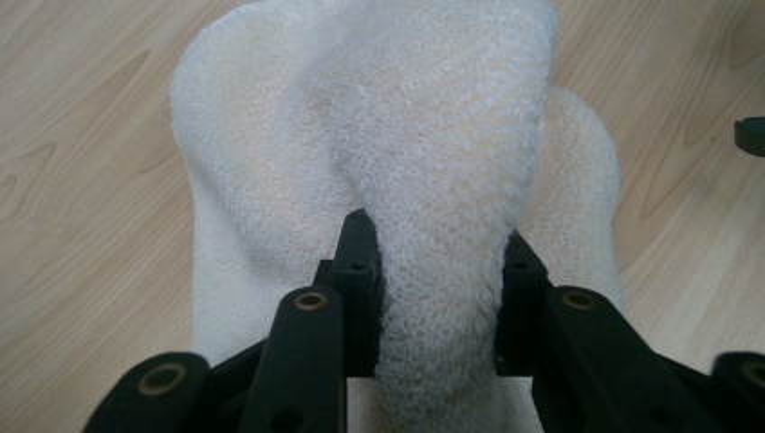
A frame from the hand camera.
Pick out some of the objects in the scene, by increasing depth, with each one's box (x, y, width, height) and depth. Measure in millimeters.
- black plastic part: [543, 287, 179, 144], 63 mm
- black plastic part: [238, 287, 108, 146], 63 mm
- black plastic part: [85, 354, 124, 79], 64 mm
- black plastic part: [494, 233, 58, 144], 94 mm

